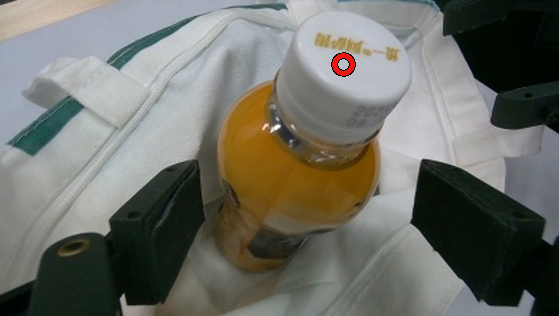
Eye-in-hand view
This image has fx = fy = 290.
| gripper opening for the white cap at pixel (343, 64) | 3 cm |
